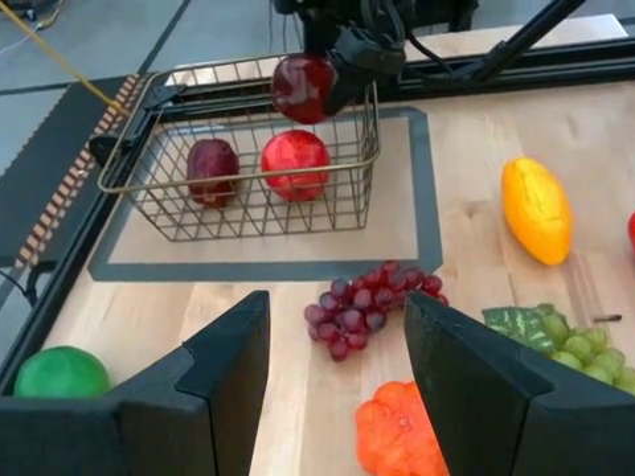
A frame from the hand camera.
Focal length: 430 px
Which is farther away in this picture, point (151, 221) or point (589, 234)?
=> Checking point (151, 221) against point (589, 234), the farther from the camera turns out to be point (151, 221).
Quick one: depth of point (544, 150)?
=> From the viewpoint of this photo, point (544, 150) is 52.1 cm away.
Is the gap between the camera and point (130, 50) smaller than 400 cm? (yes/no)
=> yes
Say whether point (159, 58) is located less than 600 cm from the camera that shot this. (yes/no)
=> yes
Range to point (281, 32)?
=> The z-distance from the camera to point (281, 32) is 271.6 cm.
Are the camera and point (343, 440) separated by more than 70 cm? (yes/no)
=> no
